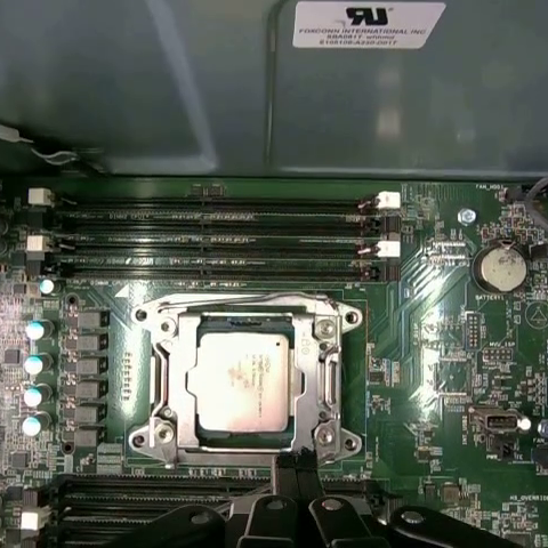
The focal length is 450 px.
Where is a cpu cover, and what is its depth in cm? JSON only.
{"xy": [325, 363], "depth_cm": 19.6}
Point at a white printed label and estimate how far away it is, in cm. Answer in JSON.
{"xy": [370, 24], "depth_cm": 9.6}
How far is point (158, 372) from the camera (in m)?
0.198
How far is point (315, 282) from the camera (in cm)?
20.3
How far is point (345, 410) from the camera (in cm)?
20.1
